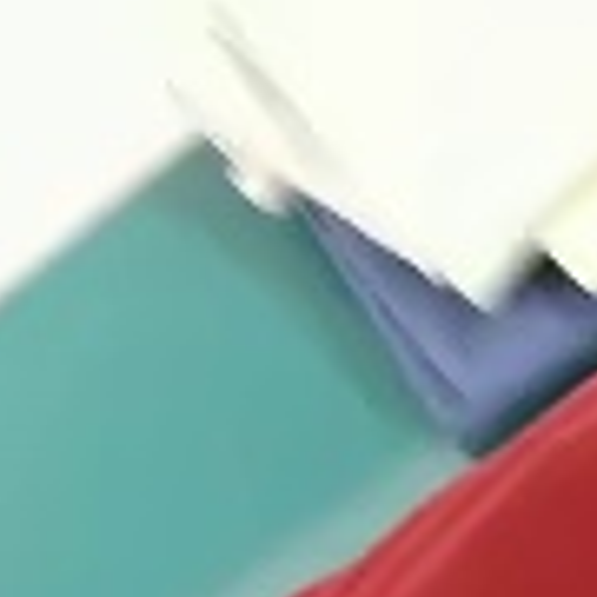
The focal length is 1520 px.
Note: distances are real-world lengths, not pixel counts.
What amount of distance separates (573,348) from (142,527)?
0.780 feet

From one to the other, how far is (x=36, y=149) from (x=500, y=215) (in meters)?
0.351

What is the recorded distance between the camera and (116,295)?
869 mm

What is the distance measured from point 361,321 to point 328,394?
4.4cm

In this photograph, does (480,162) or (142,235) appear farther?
(142,235)

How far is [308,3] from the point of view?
760 millimetres

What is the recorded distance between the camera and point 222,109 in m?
0.779

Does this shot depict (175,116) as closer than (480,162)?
No

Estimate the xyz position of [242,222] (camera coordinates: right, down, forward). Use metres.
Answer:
(-0.031, -0.041, 0.852)

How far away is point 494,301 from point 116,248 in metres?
0.319

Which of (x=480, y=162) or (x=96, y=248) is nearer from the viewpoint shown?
(x=480, y=162)

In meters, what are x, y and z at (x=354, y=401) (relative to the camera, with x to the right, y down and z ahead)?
(0.027, 0.048, 0.717)

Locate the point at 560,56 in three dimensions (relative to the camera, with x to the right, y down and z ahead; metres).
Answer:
(0.108, -0.098, 0.660)

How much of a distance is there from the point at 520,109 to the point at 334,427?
16.7 cm

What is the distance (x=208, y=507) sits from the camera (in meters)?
0.722

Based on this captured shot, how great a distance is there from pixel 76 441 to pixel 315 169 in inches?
8.05

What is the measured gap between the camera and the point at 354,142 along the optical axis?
0.685 meters

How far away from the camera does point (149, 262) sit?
2.864 ft

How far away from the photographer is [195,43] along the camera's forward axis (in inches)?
31.96

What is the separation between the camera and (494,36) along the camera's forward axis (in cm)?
68.5

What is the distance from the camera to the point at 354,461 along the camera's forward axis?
693 millimetres
